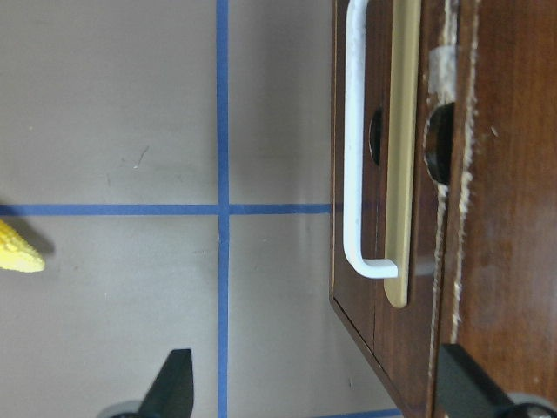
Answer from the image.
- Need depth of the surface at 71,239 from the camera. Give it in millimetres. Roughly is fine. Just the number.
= 367
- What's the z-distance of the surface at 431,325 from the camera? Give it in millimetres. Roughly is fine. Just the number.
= 220
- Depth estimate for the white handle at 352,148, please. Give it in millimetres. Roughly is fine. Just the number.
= 229
